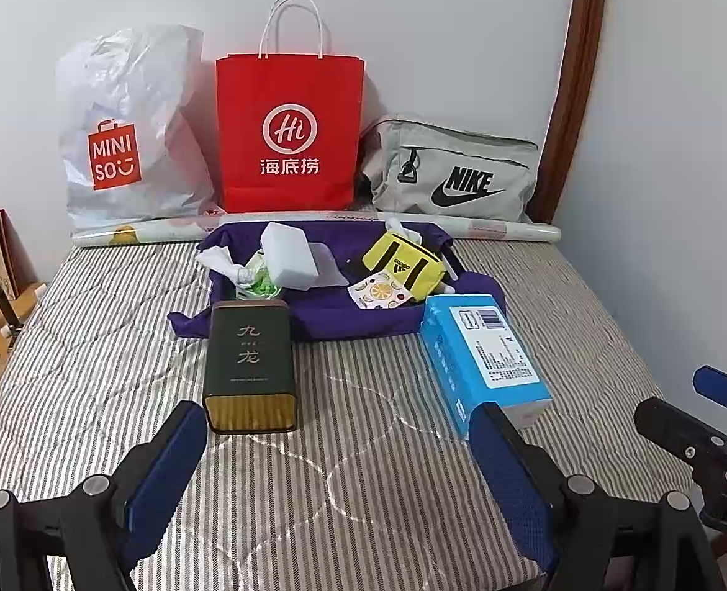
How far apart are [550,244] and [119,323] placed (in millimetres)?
767

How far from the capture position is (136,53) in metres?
0.394

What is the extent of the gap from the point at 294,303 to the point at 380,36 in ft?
1.681

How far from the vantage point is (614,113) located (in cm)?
60.9

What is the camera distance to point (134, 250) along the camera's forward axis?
52.0 cm

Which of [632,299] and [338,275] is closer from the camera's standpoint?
[338,275]

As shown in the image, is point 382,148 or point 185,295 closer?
point 185,295

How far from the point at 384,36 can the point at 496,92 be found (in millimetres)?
273

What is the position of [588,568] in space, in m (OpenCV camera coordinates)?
(0.043, 0.050, 0.048)

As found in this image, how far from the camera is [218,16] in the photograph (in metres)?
0.488

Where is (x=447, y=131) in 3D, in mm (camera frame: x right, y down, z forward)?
(152, -288, 620)

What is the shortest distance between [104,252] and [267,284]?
1.013ft

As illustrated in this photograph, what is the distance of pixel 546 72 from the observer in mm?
681

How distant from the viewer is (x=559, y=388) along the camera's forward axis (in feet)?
1.371

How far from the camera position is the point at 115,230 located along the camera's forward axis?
501mm

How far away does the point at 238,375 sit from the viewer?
0.991ft

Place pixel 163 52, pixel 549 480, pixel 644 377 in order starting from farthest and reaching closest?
pixel 644 377 > pixel 163 52 > pixel 549 480

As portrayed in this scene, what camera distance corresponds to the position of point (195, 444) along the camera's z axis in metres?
0.098

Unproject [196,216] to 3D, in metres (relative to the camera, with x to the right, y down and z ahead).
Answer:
(-0.256, -0.122, 0.540)

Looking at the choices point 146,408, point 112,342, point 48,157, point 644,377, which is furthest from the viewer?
point 48,157

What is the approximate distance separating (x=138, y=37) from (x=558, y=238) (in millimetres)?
822

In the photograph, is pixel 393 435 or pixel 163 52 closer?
pixel 393 435

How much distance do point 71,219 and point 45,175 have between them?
7.91 inches
